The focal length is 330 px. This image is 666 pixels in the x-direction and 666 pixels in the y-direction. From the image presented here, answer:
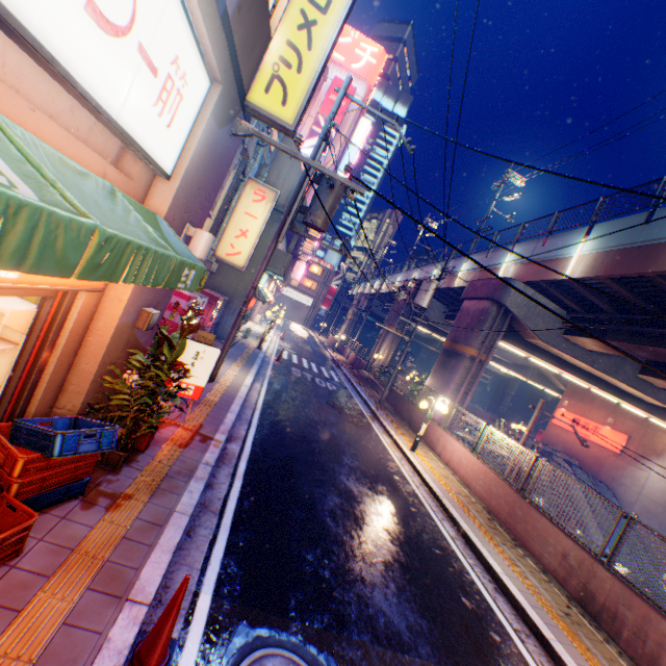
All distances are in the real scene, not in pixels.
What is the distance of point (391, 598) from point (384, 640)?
0.82 meters

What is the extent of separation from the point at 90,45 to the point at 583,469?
1290 inches

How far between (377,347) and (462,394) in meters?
14.5

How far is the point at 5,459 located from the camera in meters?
3.35

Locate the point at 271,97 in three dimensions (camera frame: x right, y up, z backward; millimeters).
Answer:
(-965, 3675, -5191)

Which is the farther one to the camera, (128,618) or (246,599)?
(246,599)

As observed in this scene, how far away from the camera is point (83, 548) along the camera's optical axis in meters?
3.50

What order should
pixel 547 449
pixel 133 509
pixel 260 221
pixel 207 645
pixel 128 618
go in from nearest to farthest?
pixel 128 618
pixel 207 645
pixel 133 509
pixel 260 221
pixel 547 449

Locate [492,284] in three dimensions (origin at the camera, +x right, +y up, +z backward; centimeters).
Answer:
(881, 267, -1838)

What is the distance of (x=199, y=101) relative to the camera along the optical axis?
4.07m

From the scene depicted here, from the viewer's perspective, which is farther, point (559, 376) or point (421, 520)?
point (559, 376)

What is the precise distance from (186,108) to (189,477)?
5218 mm

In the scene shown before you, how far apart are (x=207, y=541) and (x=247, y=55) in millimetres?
6640

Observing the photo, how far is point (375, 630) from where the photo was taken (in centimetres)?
445

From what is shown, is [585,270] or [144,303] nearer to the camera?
[144,303]

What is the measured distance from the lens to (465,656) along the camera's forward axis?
15.5 ft

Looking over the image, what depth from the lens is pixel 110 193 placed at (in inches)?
118

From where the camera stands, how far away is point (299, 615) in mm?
4145

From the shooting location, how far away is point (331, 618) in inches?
170

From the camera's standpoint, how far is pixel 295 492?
677 cm

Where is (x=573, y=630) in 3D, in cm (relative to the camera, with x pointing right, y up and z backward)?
(446, -550, -616)

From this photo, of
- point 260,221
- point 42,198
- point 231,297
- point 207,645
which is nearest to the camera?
point 42,198

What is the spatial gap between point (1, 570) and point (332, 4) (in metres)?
8.11
